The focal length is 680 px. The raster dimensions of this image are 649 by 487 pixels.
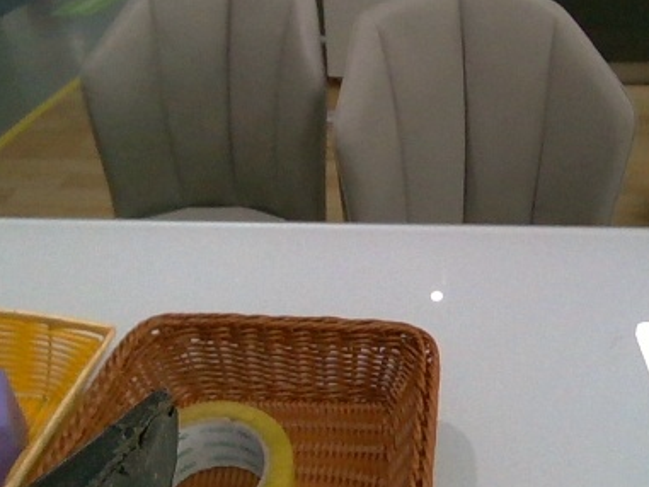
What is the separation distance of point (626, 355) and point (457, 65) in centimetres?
54.0

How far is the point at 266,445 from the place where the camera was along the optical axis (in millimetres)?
442

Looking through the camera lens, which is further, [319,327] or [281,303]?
[281,303]

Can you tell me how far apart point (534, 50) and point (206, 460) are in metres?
0.760

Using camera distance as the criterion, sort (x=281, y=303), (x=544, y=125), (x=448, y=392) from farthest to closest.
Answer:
(x=544, y=125)
(x=281, y=303)
(x=448, y=392)

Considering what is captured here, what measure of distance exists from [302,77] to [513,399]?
0.696 m

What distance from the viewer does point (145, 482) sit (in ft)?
0.294

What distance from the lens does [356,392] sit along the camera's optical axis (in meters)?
0.538

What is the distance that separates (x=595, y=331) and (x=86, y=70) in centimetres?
90.9

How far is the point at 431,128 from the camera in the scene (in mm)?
1010

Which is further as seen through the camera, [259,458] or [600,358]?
[600,358]

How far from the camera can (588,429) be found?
1.712ft

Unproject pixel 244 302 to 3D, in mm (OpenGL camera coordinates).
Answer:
(-80, -60, -704)

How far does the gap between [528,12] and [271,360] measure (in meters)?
0.690

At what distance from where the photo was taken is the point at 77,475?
81 mm

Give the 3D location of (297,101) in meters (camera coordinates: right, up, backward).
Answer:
(-0.041, 0.228, -1.109)

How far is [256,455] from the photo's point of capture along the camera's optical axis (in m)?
0.462

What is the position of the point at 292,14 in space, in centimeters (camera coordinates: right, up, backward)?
(-4.8, 35.7, -107.9)

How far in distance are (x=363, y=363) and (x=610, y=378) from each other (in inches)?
8.98

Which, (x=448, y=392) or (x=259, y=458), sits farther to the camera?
(x=448, y=392)

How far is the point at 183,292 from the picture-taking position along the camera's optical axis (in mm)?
729

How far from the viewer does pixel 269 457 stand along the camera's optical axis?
43.4 centimetres

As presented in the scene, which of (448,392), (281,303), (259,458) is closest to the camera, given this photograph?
(259,458)
